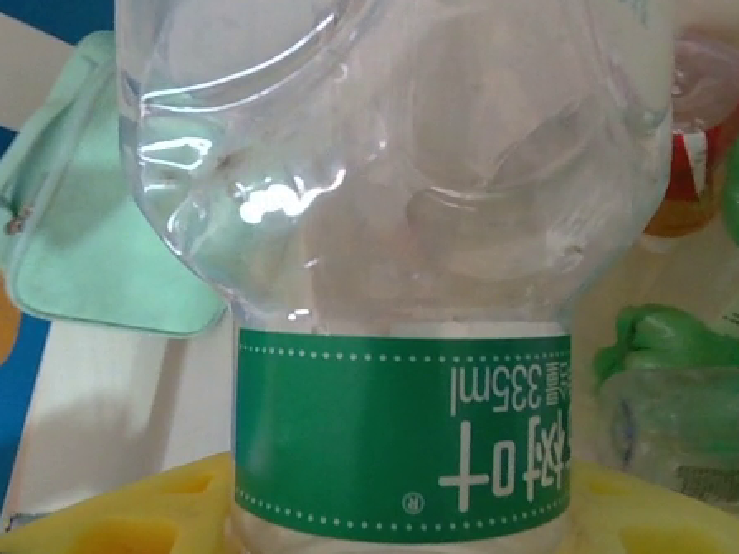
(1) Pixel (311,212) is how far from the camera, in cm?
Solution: about 7.9 cm
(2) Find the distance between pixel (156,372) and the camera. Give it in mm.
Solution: about 806 mm
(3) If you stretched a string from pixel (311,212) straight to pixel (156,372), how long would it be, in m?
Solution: about 0.780 m
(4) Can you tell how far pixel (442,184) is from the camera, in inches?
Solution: about 3.1 in
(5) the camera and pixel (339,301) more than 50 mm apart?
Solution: yes
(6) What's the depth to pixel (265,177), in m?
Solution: about 0.082 m
